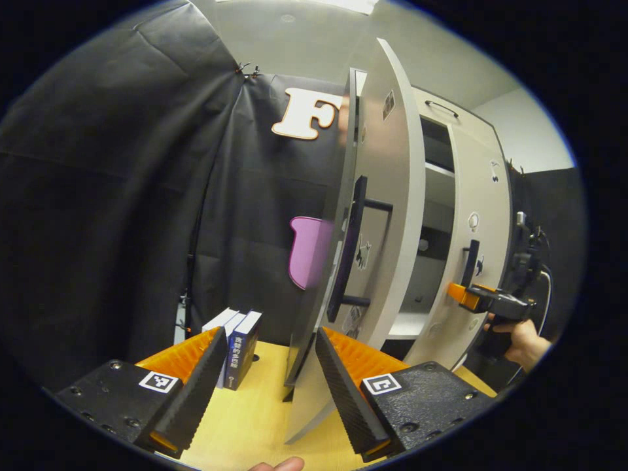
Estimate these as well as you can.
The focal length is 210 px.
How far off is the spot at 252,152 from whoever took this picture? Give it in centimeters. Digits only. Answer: 71.6
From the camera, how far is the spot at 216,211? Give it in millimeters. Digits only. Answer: 650
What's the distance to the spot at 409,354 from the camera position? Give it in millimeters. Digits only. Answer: 374
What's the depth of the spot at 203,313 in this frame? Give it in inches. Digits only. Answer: 25.3
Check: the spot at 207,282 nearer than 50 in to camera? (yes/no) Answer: yes
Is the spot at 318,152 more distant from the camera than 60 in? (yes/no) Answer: no
